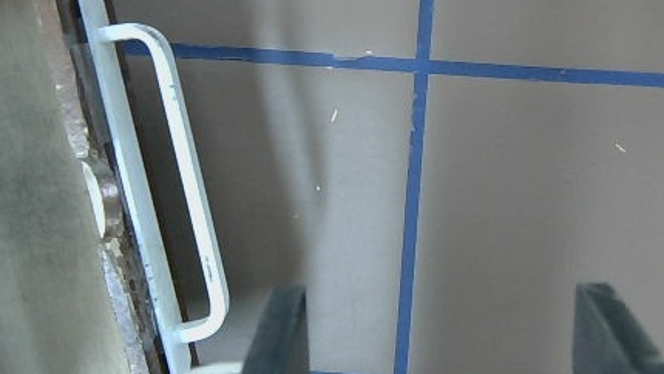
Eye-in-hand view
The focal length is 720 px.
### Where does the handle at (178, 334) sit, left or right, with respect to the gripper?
Left for the handle at (178, 334).

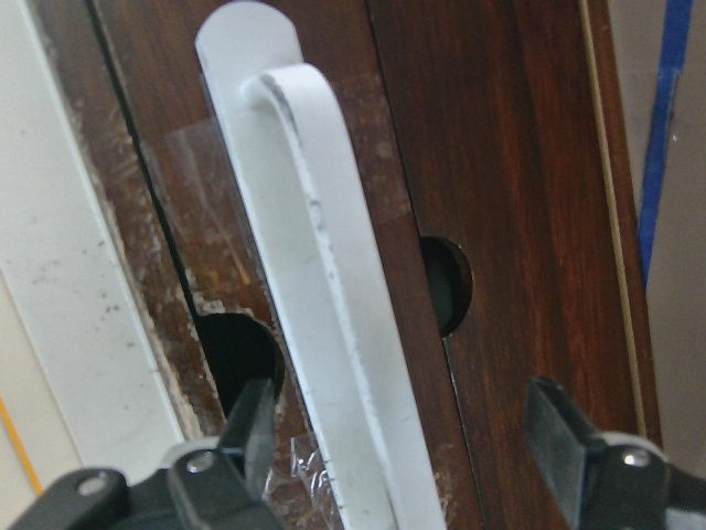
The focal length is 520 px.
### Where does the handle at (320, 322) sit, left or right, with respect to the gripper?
Left for the handle at (320, 322).

